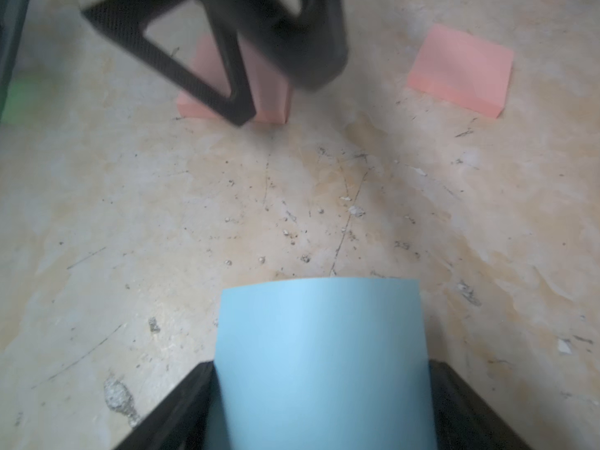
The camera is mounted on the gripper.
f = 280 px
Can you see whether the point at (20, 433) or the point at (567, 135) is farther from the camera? point at (567, 135)
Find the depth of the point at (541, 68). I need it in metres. 0.236
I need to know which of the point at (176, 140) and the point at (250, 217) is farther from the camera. point at (176, 140)
